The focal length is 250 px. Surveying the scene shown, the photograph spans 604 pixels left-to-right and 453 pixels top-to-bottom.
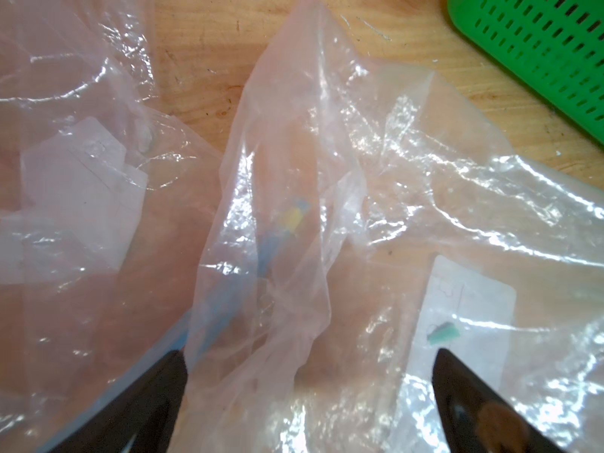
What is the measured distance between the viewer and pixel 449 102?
0.186 metres

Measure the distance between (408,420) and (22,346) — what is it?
8.16 inches

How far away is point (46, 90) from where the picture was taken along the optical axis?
0.169m

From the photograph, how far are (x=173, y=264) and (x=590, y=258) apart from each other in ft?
0.873

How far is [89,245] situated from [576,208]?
1.035 feet

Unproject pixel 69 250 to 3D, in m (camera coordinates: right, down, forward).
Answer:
(-0.134, 0.013, 0.148)

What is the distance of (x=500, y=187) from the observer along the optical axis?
0.566 ft

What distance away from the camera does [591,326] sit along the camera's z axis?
0.155 metres

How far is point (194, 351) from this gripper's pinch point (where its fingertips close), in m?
0.075

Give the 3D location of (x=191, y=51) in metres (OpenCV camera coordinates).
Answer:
(-0.080, -0.120, 0.184)

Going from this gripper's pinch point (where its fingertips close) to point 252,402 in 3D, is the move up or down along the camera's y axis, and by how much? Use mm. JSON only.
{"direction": "down", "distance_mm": 39}

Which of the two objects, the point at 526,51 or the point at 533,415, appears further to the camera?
the point at 526,51

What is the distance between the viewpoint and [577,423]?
143 mm

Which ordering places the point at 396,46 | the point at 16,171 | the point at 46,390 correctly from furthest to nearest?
the point at 396,46 → the point at 16,171 → the point at 46,390

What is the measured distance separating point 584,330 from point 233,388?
21.2 cm

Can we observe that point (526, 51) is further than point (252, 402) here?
Yes

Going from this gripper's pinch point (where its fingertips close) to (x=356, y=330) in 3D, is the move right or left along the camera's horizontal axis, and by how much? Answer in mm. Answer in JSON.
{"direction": "right", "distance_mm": 30}

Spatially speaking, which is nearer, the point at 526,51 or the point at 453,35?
the point at 526,51

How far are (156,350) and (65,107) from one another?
0.522 ft

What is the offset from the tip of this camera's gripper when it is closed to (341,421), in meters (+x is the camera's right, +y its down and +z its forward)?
(0.019, 0.049, 0.040)

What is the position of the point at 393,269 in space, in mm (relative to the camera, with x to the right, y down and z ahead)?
(57, 25, 156)

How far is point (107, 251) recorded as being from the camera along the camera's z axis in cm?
14.9

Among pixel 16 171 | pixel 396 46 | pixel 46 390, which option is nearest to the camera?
pixel 46 390

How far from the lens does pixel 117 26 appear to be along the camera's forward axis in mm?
184

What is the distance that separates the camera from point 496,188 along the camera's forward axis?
0.172 m

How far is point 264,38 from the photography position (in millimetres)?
190
